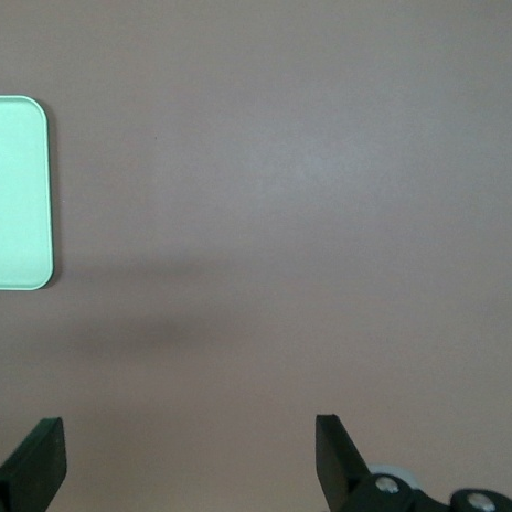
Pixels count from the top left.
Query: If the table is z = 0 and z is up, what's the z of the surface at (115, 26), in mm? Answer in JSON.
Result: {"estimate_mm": 0}
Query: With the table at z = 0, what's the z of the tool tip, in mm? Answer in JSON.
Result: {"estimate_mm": 443}
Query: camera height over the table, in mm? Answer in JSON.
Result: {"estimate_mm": 597}
